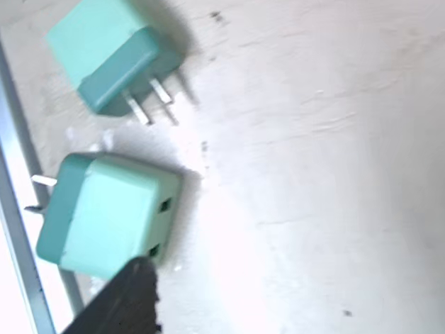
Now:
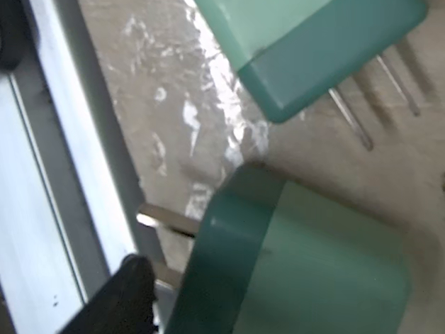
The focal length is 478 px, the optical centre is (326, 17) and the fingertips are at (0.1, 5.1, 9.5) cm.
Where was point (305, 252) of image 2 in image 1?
[107, 177]
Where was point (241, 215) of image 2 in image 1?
[76, 163]
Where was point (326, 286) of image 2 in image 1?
[116, 190]
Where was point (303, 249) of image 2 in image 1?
[106, 175]
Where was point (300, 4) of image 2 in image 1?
[101, 55]
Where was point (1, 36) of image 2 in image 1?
out of view
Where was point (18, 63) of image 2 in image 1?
out of view
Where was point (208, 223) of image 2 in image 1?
[61, 169]
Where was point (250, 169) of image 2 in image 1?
[97, 152]
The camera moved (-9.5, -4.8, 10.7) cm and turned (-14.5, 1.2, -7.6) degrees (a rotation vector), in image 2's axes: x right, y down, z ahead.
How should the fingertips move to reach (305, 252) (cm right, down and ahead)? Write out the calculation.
Same point in image 1: (107, 177)
Lens distortion: small
Corrected for the turn = (107, 177) rotated by (14.5, -1.2, 7.6) degrees = (94, 22)
Parallax in y = 22 - 252 = -230 px
Pixels from centre = 22 - 17 = 5 px
Depth = (focal length * move down - pixels from centre * move ahead) / parallax = (478 * (-4.8) - 5 * 10.7) / (-230) = (-2294.4 - 53.5) / (-230) = -2347.9 / (-230) = 10.2 cm
Right of the camera ~ -0.4 cm
Down from the camera ~ 4.7 cm
Offset = (right, down, depth) - fingertips = (-0.4, 4.7, 10.2) - (0.1, 5.1, 9.5) = (-0.5, -0.4, 0.7) cm
Is that point where the fingertips would close? maybe
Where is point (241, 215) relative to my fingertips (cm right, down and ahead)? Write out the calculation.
Same point in image 1: (76, 163)
Lens distortion: small
Corrected for the turn = (76, 163) rotated by (14.5, -1.2, 7.6) degrees = (63, 5)
Parallax in y = 5 - 215 = -210 px
Pixels from centre = 5 - 17 = -12 px
Depth = (focal length * move down - pixels from centre * move ahead) / parallax = (478 * (-4.8) - (-12) * 10.7) / (-210) = (-2294.4 - (-128.4)) / (-210) = -2166 / (-210) = 10.3 cm
Right of the camera ~ -1.8 cm
Down from the camera ~ 4.0 cm
Offset = (right, down, depth) - fingertips = (-1.8, 4.0, 10.3) - (0.1, 5.1, 9.5) = (-1.9, -1.1, 0.8) cm
Is that point where the fingertips would close? maybe
